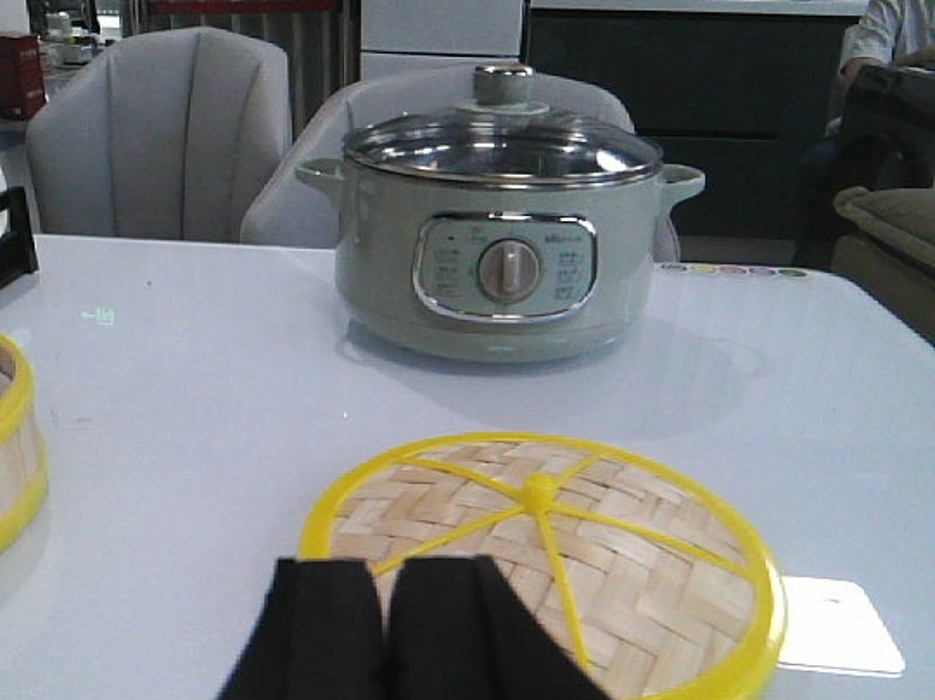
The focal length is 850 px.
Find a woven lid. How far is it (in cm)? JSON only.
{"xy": [648, 579], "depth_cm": 36.0}
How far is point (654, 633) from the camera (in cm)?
33.8
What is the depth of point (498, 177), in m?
0.541
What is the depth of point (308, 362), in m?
0.627
